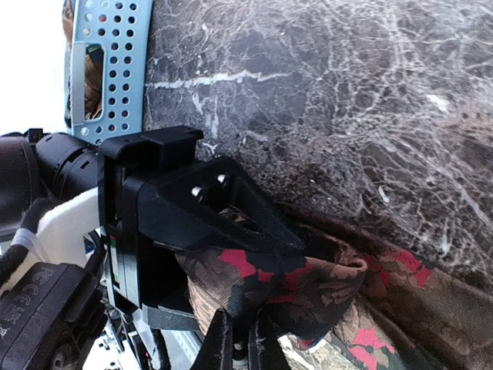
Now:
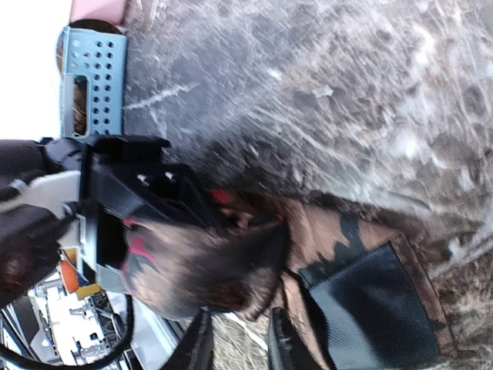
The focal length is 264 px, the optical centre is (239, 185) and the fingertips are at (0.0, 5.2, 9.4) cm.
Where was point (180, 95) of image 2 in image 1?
[247, 84]
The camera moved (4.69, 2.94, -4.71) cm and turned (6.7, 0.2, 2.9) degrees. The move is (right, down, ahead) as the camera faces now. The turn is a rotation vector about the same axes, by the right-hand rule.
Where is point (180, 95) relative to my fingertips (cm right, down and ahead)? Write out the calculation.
Same point in image 1: (247, 84)
Lens distortion: small
Corrected for the turn = (247, 84) rotated by (-6.7, -0.2, -2.9) degrees = (242, 118)
Disparity in x = 242 - 180 = 62 px
Pixels from centre = 242 - 239 = 3 px
Depth = (focal length * move right - pixels from centre * move ahead) / disparity = (264 * 4.69 - 3 * (-4.71)) / 62 = (1238.16 - (-14.13)) / 62 = 1252.29 / 62 = 20.2 cm
Right of the camera: about -4.7 cm
Down from the camera: about -7.2 cm
Offset = (right, down, depth) - fingertips = (-4.7, -7.2, 20.2) - (0.0, 5.2, 9.4) = (-4.7, -12.4, 10.8) cm
Between the fingers? no
